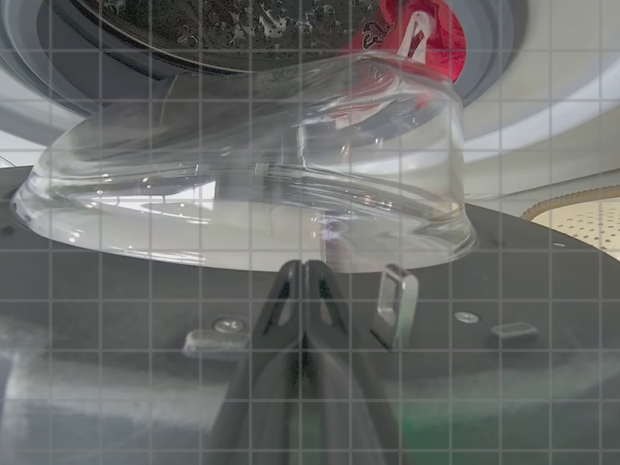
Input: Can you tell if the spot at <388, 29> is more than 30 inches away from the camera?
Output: No.
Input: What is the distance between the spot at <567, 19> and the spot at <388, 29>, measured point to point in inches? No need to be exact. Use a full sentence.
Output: A string stretched from the spot at <567, 19> to the spot at <388, 29> would measure 6 inches.
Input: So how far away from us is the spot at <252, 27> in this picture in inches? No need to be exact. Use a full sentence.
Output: The spot at <252, 27> lies at roughly 16 inches from the camera.
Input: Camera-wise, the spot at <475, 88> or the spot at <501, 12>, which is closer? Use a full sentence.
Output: Looking at the spot at <475, 88> and the spot at <501, 12>, what sits nearer the lens is the spot at <501, 12>.
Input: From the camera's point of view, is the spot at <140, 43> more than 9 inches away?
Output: Yes.
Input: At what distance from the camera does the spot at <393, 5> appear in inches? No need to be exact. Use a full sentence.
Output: The distance between the lens and the spot at <393, 5> is 13 inches.
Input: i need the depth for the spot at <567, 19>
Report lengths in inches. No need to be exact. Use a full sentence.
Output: The distance between the lens and the spot at <567, 19> is 9 inches.
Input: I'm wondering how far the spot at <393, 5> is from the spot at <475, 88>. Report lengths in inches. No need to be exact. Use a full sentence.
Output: The spot at <475, 88> and the spot at <393, 5> sit about 4 inches from each other.
